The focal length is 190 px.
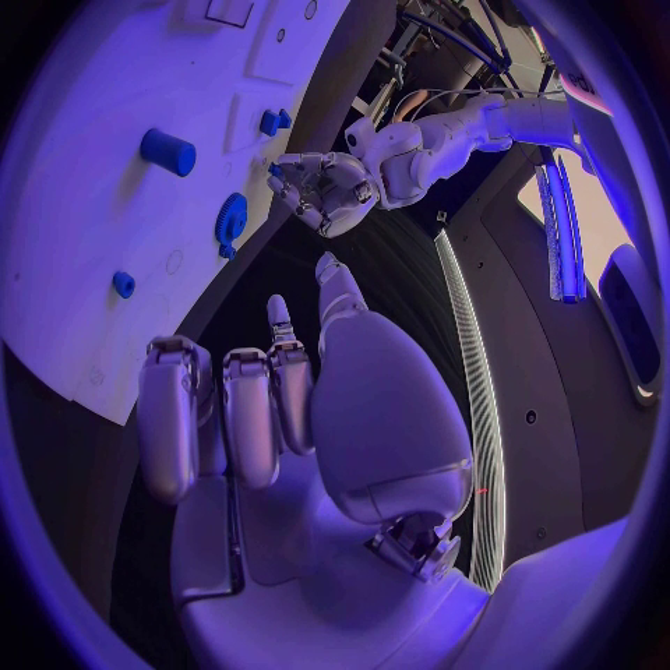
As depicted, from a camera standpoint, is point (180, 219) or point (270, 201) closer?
point (180, 219)

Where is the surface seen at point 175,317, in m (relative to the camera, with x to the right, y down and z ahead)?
(-0.196, -0.017, 0.190)

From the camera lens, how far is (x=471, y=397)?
1532 mm

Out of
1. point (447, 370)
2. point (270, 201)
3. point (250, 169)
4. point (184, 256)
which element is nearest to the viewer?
point (184, 256)

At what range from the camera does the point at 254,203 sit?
274 millimetres

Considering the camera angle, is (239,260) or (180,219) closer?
(180,219)

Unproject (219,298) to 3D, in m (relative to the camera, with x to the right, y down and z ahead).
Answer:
(-0.214, -0.056, 0.326)

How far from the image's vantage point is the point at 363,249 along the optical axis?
1.42 m

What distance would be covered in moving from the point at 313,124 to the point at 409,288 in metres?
1.49

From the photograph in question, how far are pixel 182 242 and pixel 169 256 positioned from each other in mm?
19

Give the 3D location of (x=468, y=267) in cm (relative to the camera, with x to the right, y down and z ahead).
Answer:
(180.3, -69.8, 199.8)

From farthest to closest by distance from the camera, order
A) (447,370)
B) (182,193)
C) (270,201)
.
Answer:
1. (447,370)
2. (270,201)
3. (182,193)

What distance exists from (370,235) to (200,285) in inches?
62.75

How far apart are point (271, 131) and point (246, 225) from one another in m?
0.15

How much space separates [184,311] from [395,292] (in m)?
1.44

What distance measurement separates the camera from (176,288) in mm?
172

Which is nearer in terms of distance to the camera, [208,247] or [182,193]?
[182,193]

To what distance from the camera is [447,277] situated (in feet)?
7.78

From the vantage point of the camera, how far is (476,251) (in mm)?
1878

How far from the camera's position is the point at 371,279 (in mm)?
1321

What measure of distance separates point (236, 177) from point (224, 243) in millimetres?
72

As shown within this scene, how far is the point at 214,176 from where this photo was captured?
14.8cm

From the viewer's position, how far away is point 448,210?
2.38 m
